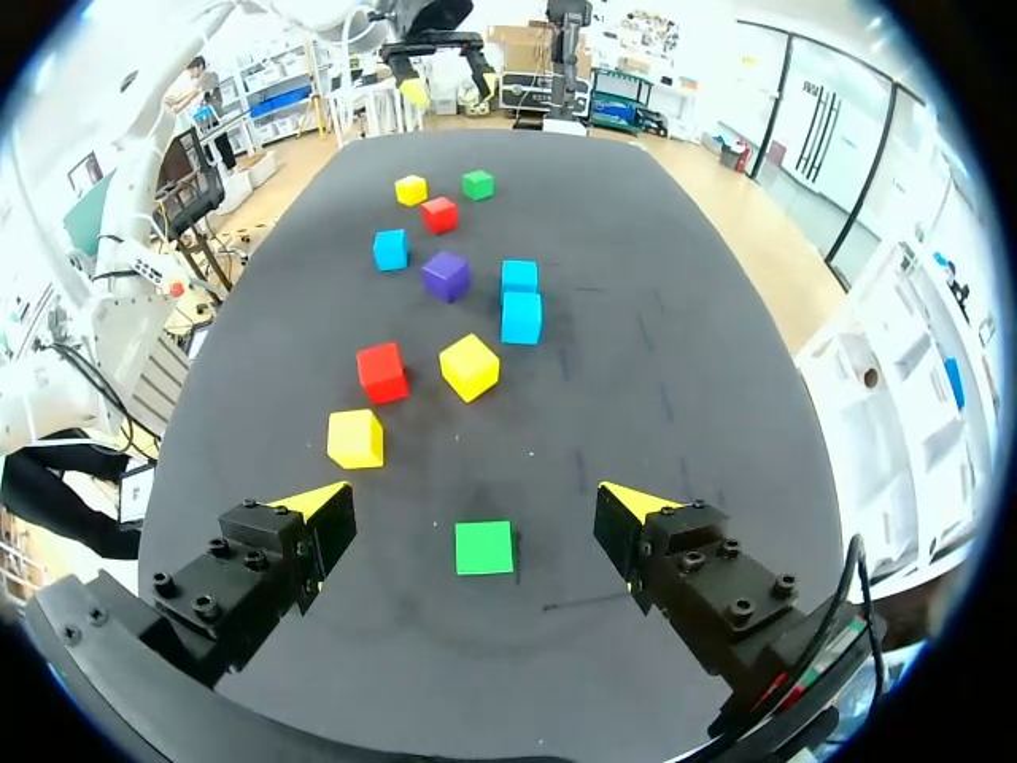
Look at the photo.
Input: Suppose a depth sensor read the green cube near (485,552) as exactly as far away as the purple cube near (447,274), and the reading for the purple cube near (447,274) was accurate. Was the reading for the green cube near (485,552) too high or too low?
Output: Too high.
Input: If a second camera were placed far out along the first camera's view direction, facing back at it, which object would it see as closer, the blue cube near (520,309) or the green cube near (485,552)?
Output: The blue cube.
